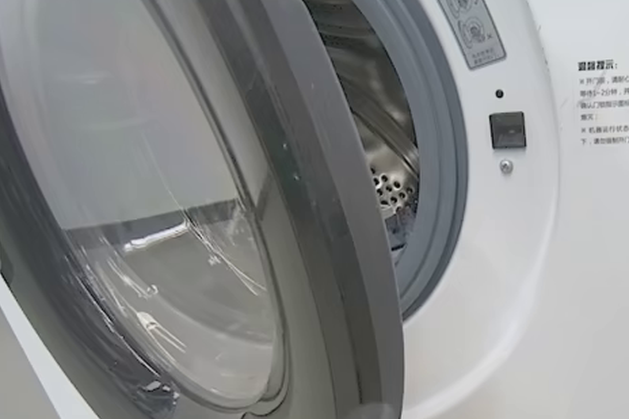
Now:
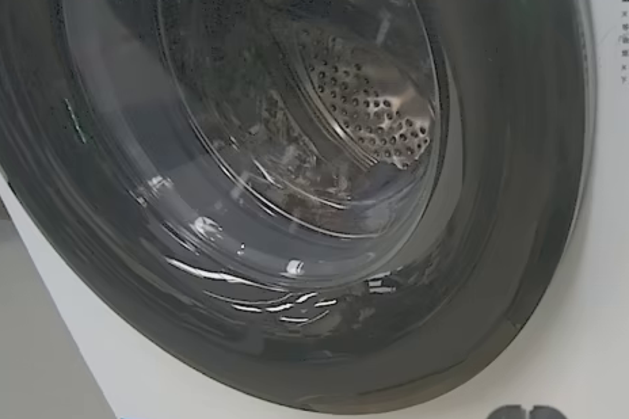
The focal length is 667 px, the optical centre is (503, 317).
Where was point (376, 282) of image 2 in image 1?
hidden
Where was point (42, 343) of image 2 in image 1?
[16, 407]
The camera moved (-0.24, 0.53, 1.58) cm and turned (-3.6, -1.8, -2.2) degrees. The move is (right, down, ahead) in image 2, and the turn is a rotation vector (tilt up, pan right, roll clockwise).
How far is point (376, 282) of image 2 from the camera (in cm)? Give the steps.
Same point in image 1: hidden, so can't triangulate
Depth ~ 43.9 cm
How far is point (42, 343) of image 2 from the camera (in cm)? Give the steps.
Same point in image 1: (16, 407)
Lens distortion: too large to triangulate
Depth ~ 111.1 cm
